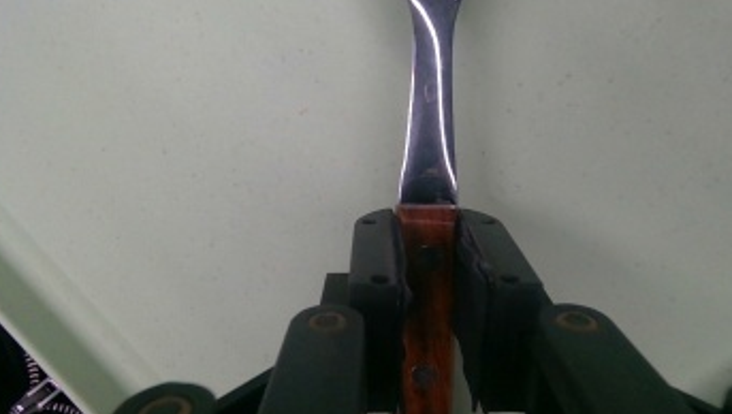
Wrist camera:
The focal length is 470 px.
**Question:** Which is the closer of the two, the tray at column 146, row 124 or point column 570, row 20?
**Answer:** Closer: point column 570, row 20

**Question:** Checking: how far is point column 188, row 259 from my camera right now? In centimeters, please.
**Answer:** Estimated at 13.8 cm.

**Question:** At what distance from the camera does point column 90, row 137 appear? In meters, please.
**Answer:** It's 0.141 m away.

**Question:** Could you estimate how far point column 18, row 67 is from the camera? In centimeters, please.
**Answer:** Estimated at 14.4 cm.

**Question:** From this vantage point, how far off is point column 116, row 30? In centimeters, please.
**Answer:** Depth: 13.6 cm.

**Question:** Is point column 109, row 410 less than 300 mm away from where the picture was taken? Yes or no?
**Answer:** yes

